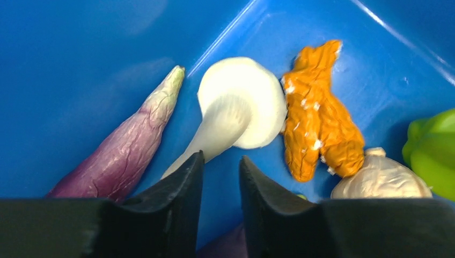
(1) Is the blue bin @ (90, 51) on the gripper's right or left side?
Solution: left
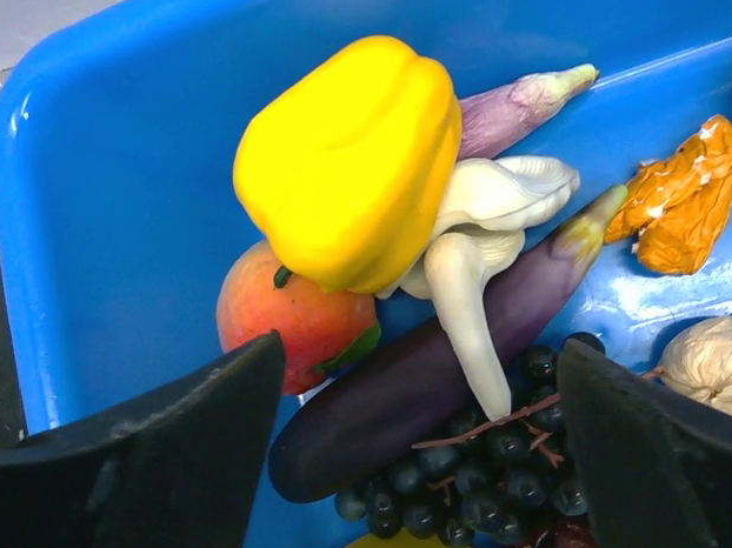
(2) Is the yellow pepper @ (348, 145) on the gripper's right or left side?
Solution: left
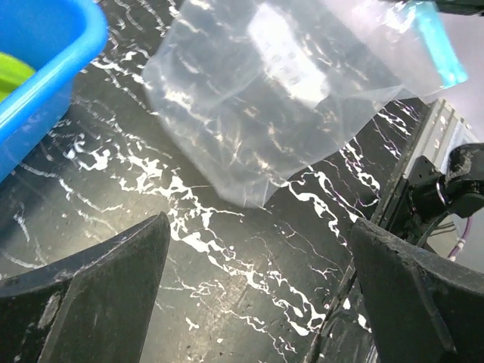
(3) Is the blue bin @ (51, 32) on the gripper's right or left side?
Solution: left
